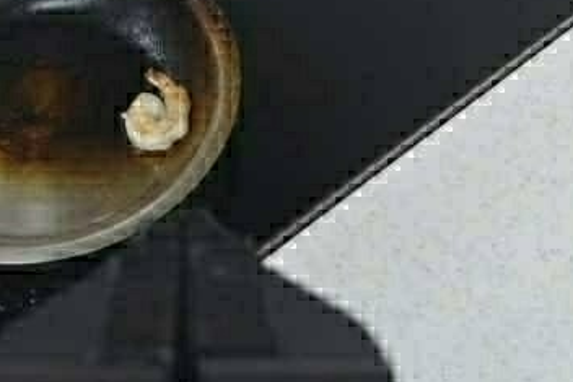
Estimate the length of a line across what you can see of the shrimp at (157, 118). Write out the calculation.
Actual size ~ 3.7 cm
Edge pixels: (140, 148), (176, 85)
Size in the image = sqrt((176 - 140)**2 + (148 - 85)**2) = 73 px
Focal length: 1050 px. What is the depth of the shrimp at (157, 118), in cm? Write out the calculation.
Distance = focal length * actual size / size in the image = 1050 * 3.7 / 73 = 53.2 cm
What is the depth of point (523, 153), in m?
0.527
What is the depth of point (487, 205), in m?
0.513
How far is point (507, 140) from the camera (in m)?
0.530
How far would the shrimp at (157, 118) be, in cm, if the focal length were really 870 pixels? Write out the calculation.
Distance = focal length * actual size / size in the image = 870 * 3.7 / 73 = 44.1 cm
